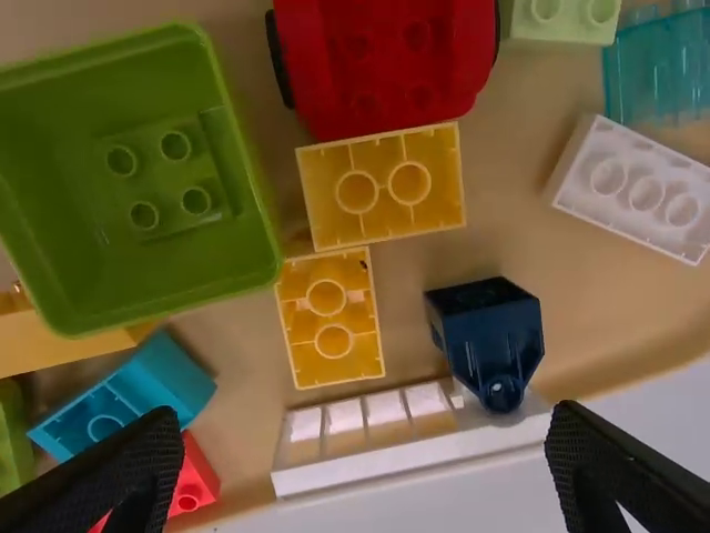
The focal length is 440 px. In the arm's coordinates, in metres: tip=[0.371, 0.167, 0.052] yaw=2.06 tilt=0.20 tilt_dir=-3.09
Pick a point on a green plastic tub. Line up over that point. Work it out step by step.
Green plastic tub: at (134, 210)
Going straight down, the gripper lands at: (352, 327)
Offset right in the image: about -0.068 m
Offset up in the image: about 0.041 m
Image right, in the arm's axes = (cos(yaw), sin(yaw)) = (cos(2.06), sin(2.06)) = (-0.470, 0.883)
Image up, in the arm's axes = (-sin(yaw), cos(yaw)) = (-0.883, -0.470)
Move = offset right * image right + offset up * image up = -0.068 * (-0.470, 0.883) + 0.041 * (-0.883, -0.470) = (-0.004, -0.079) m
New position = tip + move = (0.371, 0.167) + (-0.004, -0.079) = (0.367, 0.088) m
Distance to move = sqrt((-0.004)^2 + (-0.079)^2) = 0.079 m
Lined up before the move (within 0.02 m)? 0.079 >= 0.02, so no
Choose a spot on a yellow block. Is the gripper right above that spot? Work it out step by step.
Yellow block: at (388, 185)
Going straight down, the gripper lands at: (352, 327)
Offset right in the image: about 0.011 m
Offset up in the image: about 0.048 m
Image right, in the arm's axes = (cos(yaw), sin(yaw)) = (cos(2.06), sin(2.06)) = (-0.470, 0.883)
Image up, in the arm's axes = (-sin(yaw), cos(yaw)) = (-0.883, -0.470)
Move = offset right * image right + offset up * image up = 0.011 * (-0.470, 0.883) + 0.048 * (-0.883, -0.470) = (-0.048, -0.013) m
New position = tip + move = (0.371, 0.167) + (-0.048, -0.013) = (0.323, 0.154) m
Distance to move = sqrt((-0.048)^2 + (-0.013)^2) = 0.050 m
Lined up (within 0.02 m)? 0.050 >= 0.02, so no
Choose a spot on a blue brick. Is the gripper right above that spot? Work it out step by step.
Blue brick: at (486, 322)
Going straight down, the gripper lands at: (352, 327)
Offset right in the image: about 0.043 m
Offset up in the image: about 0.006 m
Image right, in the arm's axes = (cos(yaw), sin(yaw)) = (cos(2.06), sin(2.06)) = (-0.470, 0.883)
Image up, in the arm's axes = (-sin(yaw), cos(yaw)) = (-0.883, -0.470)
Move = offset right * image right + offset up * image up = 0.043 * (-0.470, 0.883) + 0.006 * (-0.883, -0.470) = (-0.026, 0.035) m
New position = tip + move = (0.371, 0.167) + (-0.026, 0.035) = (0.345, 0.202) m
Distance to move = sqrt((-0.026)^2 + 0.035^2) = 0.044 m
Lined up (within 0.02 m)? 0.044 >= 0.02, so no
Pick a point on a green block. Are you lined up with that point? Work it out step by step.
Green block: at (556, 21)
Going straight down, the gripper lands at: (352, 327)
Offset right in the image: about 0.059 m
Offset up in the image: about 0.094 m
Image right, in the arm's axes = (cos(yaw), sin(yaw)) = (cos(2.06), sin(2.06)) = (-0.470, 0.883)
Image up, in the arm's axes = (-sin(yaw), cos(yaw)) = (-0.883, -0.470)
Move = offset right * image right + offset up * image up = 0.059 * (-0.470, 0.883) + 0.094 * (-0.883, -0.470) = (-0.111, 0.008) m
New position = tip + move = (0.371, 0.167) + (-0.111, 0.008) = (0.260, 0.175) m
Distance to move = sqrt((-0.111)^2 + 0.008^2) = 0.111 m
Lined up (within 0.02 m)? 0.111 >= 0.02, so no
